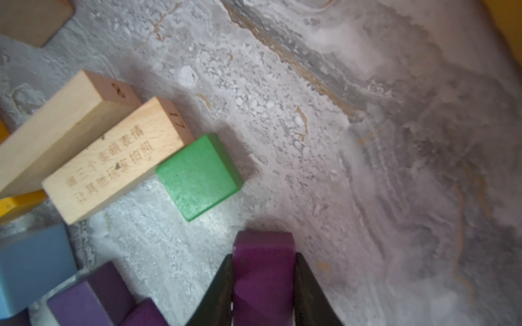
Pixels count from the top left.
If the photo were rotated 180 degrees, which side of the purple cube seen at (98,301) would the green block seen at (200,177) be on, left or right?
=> Left
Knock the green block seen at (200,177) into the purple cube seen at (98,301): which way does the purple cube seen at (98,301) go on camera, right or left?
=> Left
